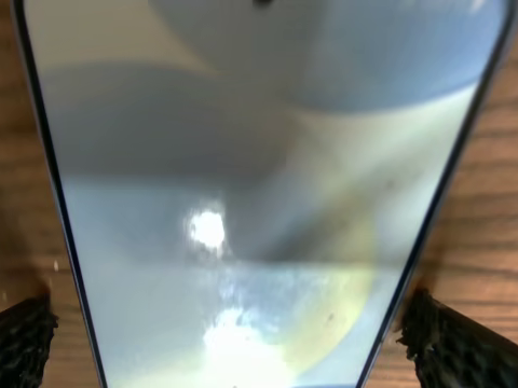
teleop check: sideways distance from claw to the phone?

0.8 centimeters to the right

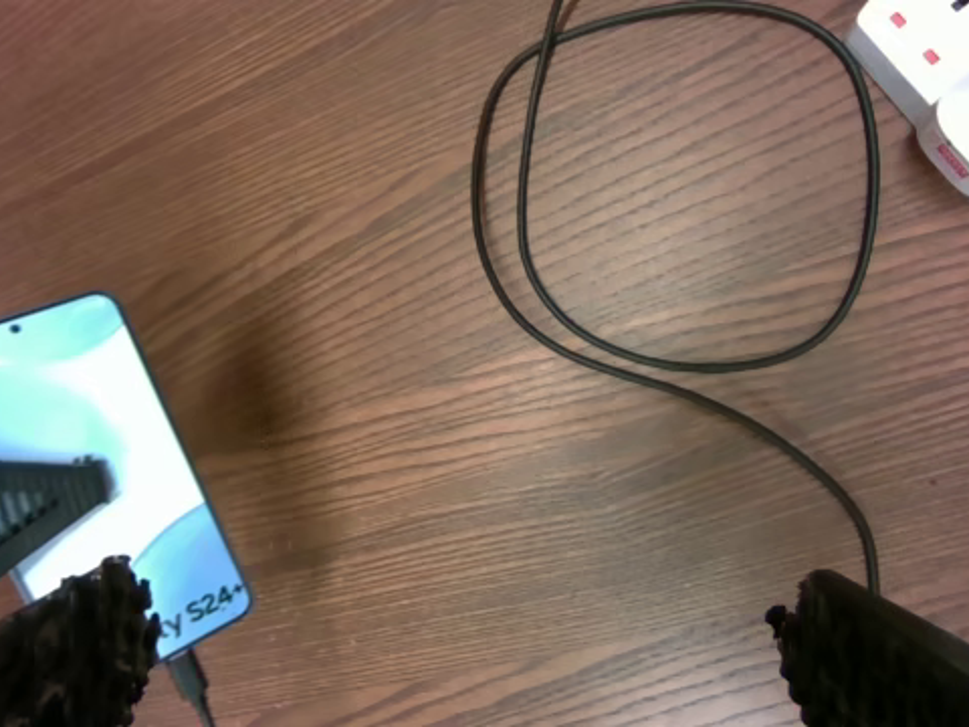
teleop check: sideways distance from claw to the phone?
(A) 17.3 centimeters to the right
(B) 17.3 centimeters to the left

B

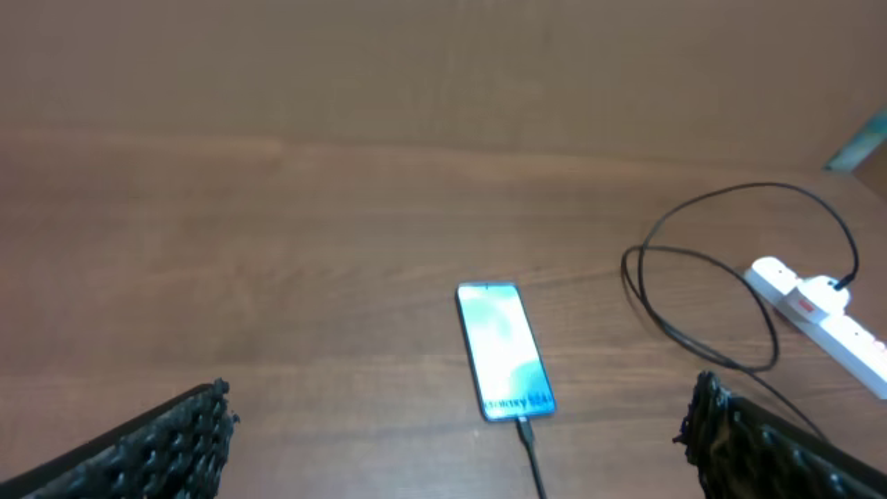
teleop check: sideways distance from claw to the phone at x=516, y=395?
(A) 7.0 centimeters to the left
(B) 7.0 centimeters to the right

B

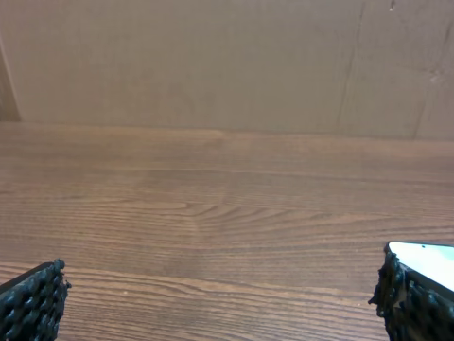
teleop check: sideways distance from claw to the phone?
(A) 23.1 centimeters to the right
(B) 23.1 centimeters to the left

A

